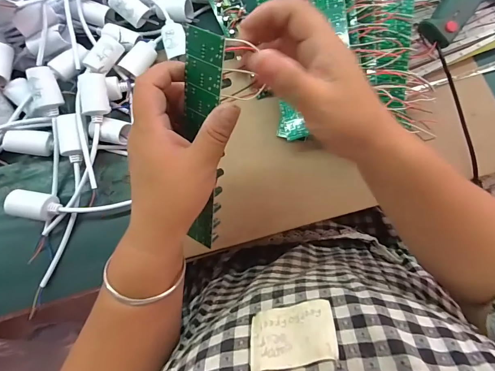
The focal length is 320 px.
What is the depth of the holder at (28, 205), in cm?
35.4
